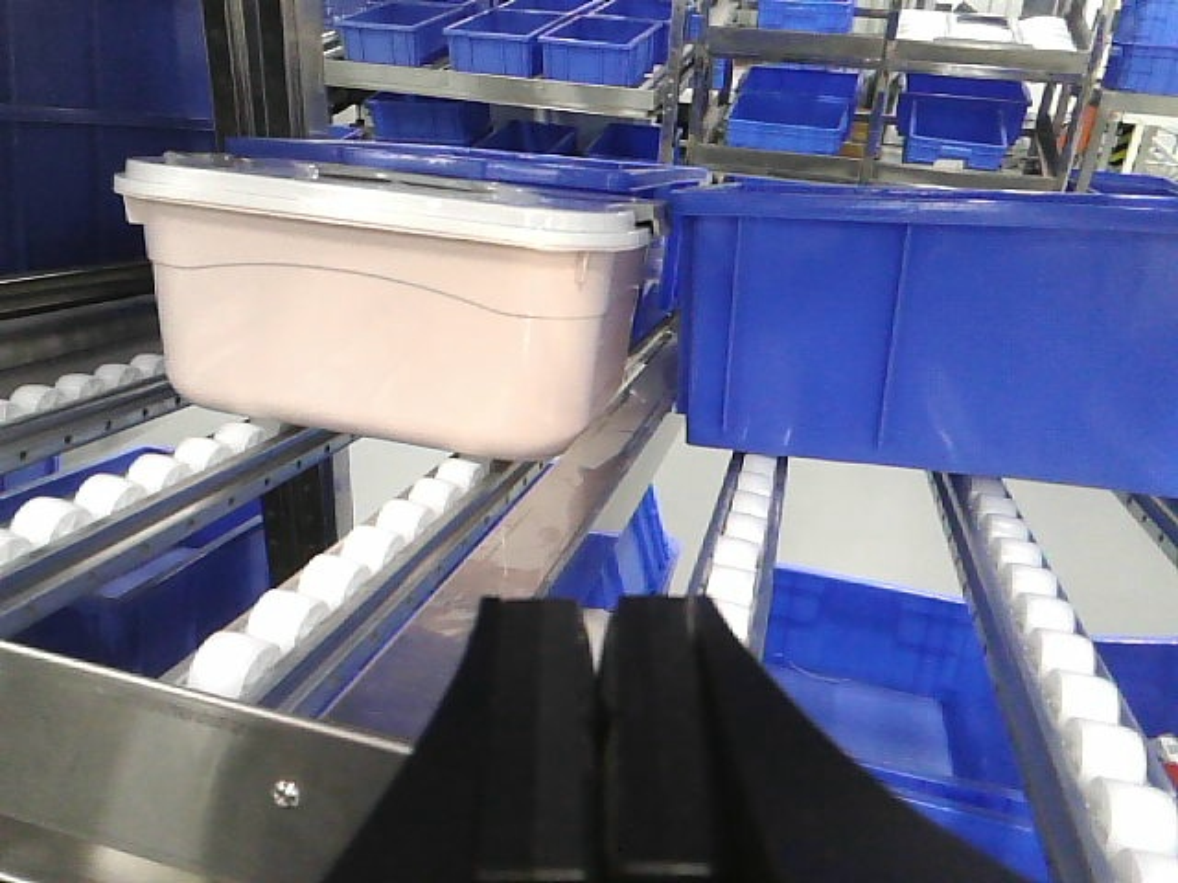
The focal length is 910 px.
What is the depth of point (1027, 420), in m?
0.564
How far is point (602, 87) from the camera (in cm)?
250.0
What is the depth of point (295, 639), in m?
0.358
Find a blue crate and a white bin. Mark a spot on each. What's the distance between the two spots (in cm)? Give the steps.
Blue crate: at (921, 322), depth ≈ 55.6 cm
White bin: at (387, 304), depth ≈ 50.9 cm
Offset in the image plane ≈ 31.4 cm
Depth offset = 55.6 − 50.9 = 4.7 cm
Total distance = √(offset in the image plane² + depth offset²) = √(31.4² + 4.7²) = 31.7 cm
